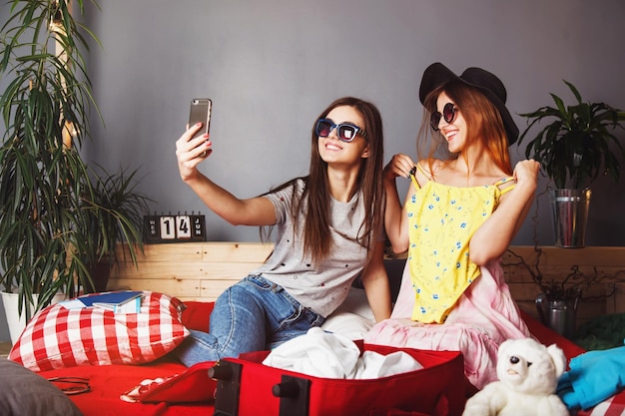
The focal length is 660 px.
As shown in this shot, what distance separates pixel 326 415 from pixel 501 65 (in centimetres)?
264

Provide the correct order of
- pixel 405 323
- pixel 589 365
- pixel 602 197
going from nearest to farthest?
pixel 589 365 < pixel 405 323 < pixel 602 197

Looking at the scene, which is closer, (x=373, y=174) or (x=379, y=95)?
(x=373, y=174)

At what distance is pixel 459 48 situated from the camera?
3.43 metres

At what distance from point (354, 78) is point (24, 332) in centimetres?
208

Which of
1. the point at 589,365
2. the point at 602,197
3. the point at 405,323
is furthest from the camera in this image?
the point at 602,197

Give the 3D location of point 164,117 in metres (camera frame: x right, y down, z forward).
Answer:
(-0.79, -0.48, 3.48)

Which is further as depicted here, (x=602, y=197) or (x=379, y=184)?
(x=602, y=197)

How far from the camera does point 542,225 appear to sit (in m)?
3.41

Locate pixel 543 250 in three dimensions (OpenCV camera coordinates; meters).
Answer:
(1.05, 0.20, 2.99)

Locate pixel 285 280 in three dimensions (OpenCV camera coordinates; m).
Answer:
(-0.09, 0.24, 2.18)

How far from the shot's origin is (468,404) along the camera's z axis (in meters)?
1.34

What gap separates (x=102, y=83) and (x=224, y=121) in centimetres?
69

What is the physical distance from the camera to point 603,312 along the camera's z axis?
3.03 metres

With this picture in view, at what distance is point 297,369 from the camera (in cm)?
137

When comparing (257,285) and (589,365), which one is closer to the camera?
(589,365)

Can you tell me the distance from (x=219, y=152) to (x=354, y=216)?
142 centimetres

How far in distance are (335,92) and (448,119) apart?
1445mm

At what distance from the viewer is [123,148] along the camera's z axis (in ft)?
11.4

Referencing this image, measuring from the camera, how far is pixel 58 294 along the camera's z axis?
2963 mm

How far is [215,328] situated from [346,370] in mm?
814

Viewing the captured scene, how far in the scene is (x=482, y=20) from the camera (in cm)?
343

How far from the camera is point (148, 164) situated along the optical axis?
3.47 metres
